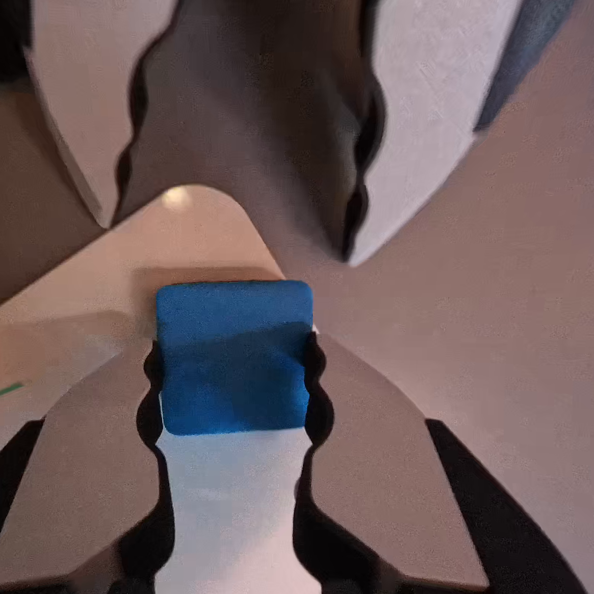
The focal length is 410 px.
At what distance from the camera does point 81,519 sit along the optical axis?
6.0 cm

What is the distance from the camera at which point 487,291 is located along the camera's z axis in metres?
0.176

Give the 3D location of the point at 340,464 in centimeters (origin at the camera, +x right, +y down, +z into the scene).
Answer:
(0.8, 3.3, 7.8)

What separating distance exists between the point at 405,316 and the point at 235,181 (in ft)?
0.267

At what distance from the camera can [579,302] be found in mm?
185

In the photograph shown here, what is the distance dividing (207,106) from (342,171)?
53mm

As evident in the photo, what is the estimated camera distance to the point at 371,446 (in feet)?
0.275

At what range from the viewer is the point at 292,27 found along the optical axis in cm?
16.0

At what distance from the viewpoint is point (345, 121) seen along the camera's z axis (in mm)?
164

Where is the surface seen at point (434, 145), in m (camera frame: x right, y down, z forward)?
(0.033, -0.036, 0.117)

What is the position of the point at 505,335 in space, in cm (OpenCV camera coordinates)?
(8.1, 1.8, 17.8)

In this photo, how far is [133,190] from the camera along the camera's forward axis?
14.6cm

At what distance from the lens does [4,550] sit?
0.174ft

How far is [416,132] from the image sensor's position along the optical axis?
0.374 ft

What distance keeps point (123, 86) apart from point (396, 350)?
0.409 ft
